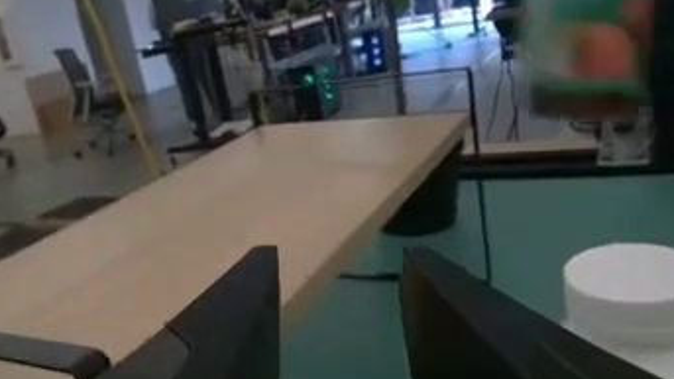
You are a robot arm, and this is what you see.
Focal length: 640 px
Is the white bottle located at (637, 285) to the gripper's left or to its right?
Right
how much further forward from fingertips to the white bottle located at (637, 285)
109 millimeters
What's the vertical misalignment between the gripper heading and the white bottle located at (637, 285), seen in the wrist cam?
Down 66 millimeters
